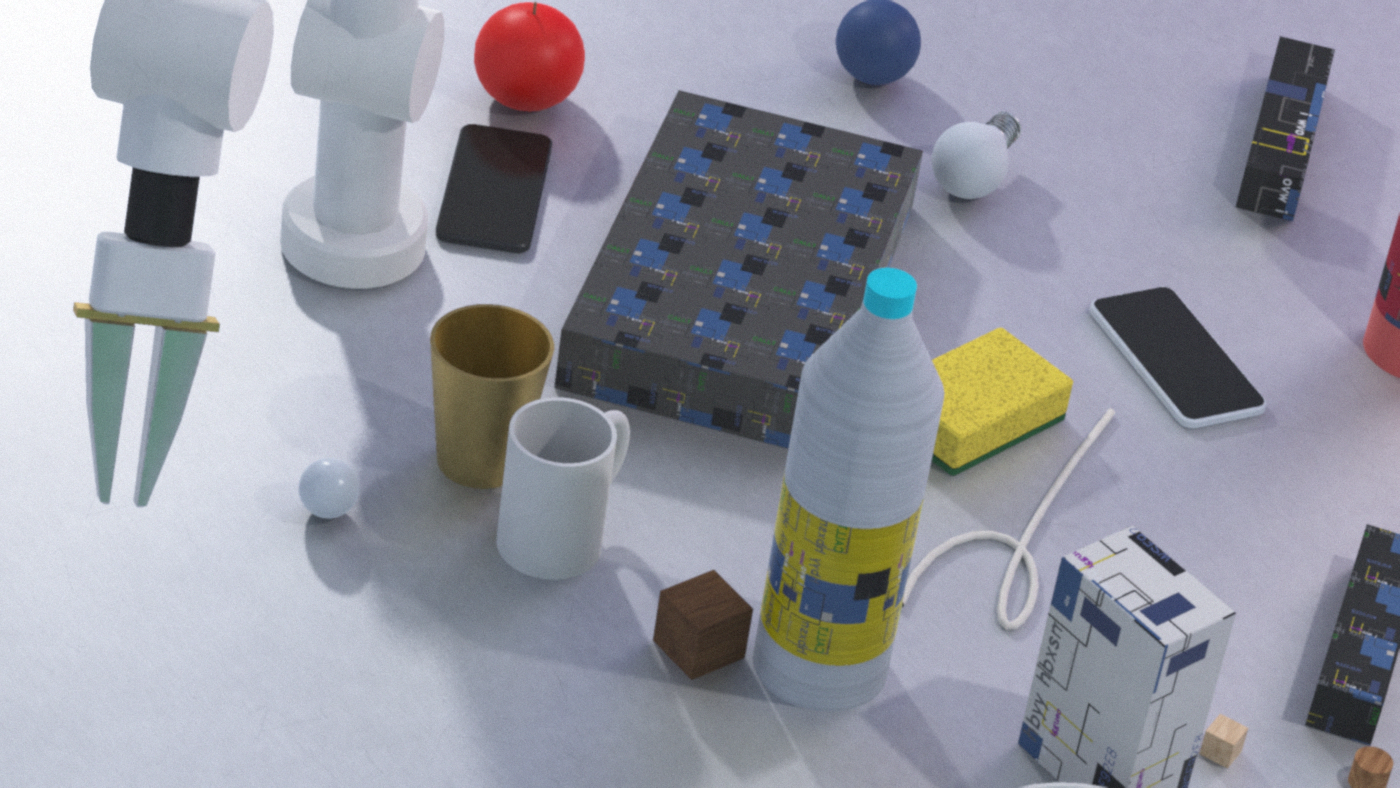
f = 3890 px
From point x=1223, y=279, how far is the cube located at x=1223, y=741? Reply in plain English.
Best guess: 0.5 meters.

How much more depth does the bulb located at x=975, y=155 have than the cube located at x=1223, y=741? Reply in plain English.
0.4 meters behind.

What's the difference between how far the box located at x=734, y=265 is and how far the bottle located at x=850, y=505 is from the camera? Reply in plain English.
It's 0.4 meters farther away.

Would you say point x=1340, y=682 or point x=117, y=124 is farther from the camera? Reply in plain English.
Point x=117, y=124 is the farther one.

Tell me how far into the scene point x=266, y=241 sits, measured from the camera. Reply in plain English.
Around 2.8 meters.

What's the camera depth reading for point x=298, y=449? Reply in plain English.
2.6 meters from the camera.

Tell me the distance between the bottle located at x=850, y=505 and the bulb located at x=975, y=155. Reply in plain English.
About 0.6 meters.

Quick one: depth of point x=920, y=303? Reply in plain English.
2.8 meters or so.

